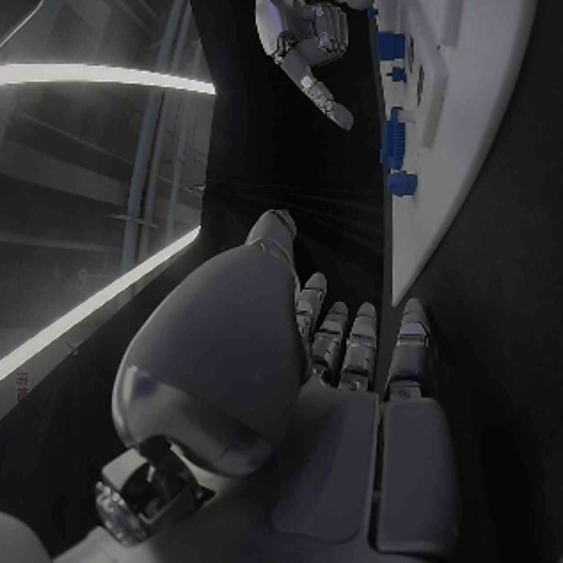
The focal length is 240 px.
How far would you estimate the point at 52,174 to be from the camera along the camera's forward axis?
3.930ft

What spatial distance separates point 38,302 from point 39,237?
18.79 inches

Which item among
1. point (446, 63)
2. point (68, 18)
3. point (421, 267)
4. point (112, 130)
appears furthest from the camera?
point (112, 130)

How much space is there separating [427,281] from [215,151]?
1527 mm

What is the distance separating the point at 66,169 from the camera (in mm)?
1297

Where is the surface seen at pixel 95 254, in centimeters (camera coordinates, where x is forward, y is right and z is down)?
(178.9, -168.1, -12.9)

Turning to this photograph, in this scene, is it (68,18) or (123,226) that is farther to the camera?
(123,226)

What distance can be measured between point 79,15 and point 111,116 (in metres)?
0.763

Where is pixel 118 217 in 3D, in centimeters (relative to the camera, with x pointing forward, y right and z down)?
(190.2, -152.2, -43.2)

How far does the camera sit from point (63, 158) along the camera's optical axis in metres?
1.241

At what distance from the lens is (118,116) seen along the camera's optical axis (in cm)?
158.6

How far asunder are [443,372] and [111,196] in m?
2.372

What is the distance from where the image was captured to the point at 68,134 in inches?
48.03

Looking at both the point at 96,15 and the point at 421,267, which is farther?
the point at 96,15

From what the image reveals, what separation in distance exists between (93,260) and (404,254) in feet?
7.890

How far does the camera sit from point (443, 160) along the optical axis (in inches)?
3.91

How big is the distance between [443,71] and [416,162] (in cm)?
7.4

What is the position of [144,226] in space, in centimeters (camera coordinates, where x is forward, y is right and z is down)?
(205.3, -130.3, -38.8)

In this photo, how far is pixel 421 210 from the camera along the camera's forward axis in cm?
14.0

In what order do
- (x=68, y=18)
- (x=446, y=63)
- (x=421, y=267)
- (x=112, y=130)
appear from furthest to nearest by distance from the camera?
(x=112, y=130) → (x=68, y=18) → (x=421, y=267) → (x=446, y=63)

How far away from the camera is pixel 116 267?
2.032 meters

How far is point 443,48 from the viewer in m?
0.080

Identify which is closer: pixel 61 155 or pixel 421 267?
pixel 421 267
